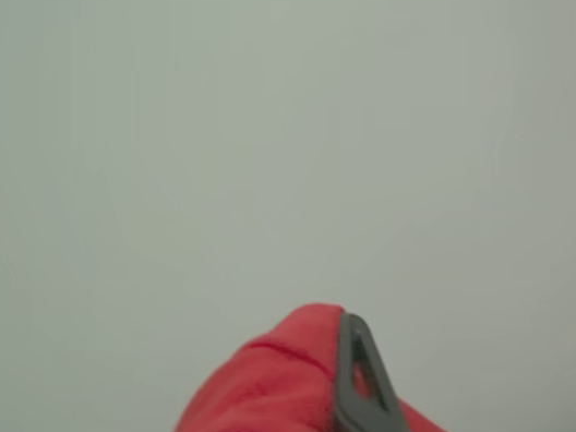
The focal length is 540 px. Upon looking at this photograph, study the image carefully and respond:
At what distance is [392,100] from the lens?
635 mm

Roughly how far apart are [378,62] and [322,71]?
2.64 inches

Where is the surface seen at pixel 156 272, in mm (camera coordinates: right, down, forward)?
(-143, 62, 583)

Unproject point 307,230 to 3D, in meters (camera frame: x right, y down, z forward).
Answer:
(0.020, 0.018, 0.613)

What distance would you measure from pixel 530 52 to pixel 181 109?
427mm

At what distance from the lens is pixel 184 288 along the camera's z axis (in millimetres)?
587

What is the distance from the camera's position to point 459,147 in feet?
2.122

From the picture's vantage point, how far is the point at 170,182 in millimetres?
590

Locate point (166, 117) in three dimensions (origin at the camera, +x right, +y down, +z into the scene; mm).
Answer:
(-128, -101, 592)

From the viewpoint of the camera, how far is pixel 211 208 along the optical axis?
0.596 m

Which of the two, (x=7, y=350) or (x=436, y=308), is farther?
(x=436, y=308)

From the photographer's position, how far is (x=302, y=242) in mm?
612

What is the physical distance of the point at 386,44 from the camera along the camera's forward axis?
2.089 ft

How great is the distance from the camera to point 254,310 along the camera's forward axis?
0.599m

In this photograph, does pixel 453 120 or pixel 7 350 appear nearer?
pixel 7 350

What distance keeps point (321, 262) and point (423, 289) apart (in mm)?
134

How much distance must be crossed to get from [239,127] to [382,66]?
181 millimetres

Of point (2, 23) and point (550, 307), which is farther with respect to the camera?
point (550, 307)

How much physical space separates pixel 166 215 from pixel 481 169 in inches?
14.87

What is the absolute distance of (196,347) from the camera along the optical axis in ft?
1.921

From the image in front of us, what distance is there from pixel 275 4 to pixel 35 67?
25.4cm
